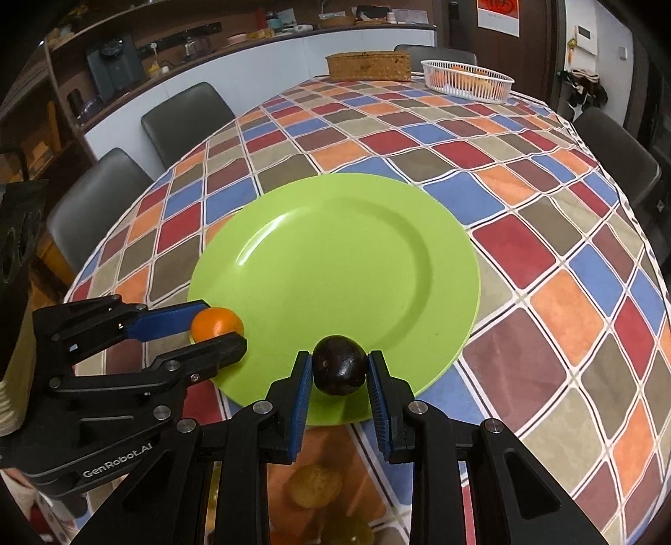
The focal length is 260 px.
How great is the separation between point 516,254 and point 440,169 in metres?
0.140

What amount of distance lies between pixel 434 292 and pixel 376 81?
2.428ft

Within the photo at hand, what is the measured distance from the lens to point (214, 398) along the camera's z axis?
5.98 inches

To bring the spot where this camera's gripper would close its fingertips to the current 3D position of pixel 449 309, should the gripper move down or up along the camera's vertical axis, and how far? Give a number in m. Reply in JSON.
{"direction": "up", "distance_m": 0.024}

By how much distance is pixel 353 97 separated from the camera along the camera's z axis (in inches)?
18.78

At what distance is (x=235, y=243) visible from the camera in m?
0.213

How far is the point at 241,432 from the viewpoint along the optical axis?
64 millimetres

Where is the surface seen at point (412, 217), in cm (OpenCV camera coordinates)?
(5.9, -5.8, 20.0)

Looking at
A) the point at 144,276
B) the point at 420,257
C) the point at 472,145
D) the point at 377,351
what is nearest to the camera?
the point at 377,351

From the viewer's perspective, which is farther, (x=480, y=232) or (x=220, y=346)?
(x=480, y=232)

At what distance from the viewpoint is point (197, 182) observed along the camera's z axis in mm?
339

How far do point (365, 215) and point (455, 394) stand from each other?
0.160 m

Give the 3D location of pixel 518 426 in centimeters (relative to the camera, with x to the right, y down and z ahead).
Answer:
(11.1, 8.5, 11.5)

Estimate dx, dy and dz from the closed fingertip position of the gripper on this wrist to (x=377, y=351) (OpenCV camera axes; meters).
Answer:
(0.017, -0.008, -0.013)

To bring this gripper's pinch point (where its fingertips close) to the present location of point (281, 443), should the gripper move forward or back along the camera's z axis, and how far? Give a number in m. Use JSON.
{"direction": "back", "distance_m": 0.062}

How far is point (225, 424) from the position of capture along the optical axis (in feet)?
0.235

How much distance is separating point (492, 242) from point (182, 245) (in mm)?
315

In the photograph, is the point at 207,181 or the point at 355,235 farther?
the point at 207,181

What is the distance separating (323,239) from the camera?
0.212m

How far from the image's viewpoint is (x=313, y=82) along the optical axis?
0.667m

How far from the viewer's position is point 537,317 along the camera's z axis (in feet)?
0.496

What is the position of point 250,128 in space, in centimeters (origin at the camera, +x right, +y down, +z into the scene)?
(-19.0, -34.2, 44.9)

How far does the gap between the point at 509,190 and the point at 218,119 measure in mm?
1082

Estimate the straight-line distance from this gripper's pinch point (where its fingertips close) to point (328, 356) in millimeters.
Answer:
20

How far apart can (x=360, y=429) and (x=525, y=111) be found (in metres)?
0.760

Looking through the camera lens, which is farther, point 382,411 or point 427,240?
point 427,240

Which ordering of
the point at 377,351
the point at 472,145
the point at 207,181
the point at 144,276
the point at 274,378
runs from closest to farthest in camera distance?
the point at 377,351 < the point at 274,378 < the point at 144,276 < the point at 472,145 < the point at 207,181
